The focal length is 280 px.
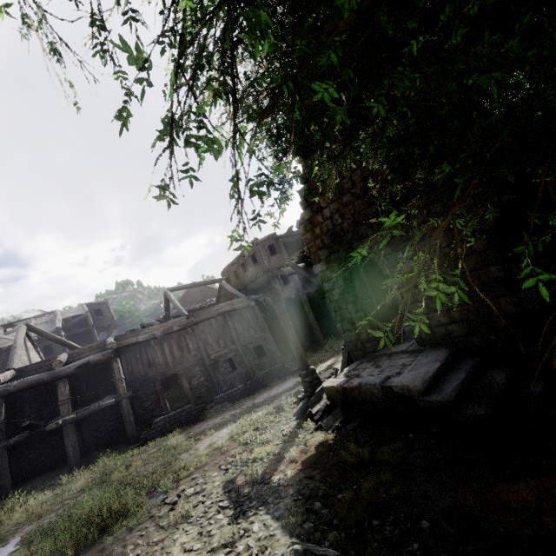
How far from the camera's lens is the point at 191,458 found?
8.82 metres

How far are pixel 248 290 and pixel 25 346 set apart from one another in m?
16.4

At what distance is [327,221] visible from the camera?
1025cm

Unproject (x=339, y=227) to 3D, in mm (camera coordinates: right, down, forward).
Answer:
(2189, -1817, 9938)

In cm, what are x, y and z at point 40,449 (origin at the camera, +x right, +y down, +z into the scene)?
(-1155, 834, 1352)

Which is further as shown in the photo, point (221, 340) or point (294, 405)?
point (221, 340)

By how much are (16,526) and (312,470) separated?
8.50 meters

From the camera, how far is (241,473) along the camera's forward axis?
7.13m

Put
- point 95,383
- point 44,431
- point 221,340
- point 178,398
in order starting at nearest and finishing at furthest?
point 44,431
point 95,383
point 221,340
point 178,398

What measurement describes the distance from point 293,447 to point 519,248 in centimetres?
807

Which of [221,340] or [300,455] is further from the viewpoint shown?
[221,340]

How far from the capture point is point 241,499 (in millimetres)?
5930

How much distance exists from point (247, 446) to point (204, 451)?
1.66m

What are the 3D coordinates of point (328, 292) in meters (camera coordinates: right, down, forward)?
(2.02, 0.57, 11.02)

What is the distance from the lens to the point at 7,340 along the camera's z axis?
80.6ft

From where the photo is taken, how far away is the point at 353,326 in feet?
34.5

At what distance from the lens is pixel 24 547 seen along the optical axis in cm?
662

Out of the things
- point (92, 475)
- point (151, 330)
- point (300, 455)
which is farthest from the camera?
point (151, 330)

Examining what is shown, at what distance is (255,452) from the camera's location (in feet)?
25.4

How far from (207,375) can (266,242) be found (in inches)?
467

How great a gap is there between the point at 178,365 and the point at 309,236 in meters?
12.2

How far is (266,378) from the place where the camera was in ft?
54.1

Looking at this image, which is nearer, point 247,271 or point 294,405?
point 294,405
